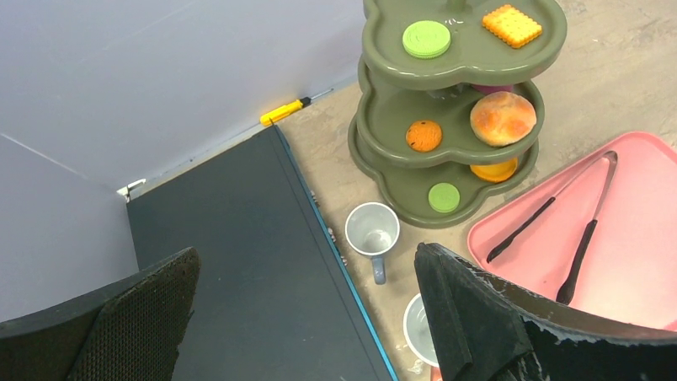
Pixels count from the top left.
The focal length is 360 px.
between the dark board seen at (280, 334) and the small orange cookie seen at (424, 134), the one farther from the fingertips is the dark board.
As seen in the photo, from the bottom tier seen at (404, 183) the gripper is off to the left.
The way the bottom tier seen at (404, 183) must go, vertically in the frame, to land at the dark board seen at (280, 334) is down.
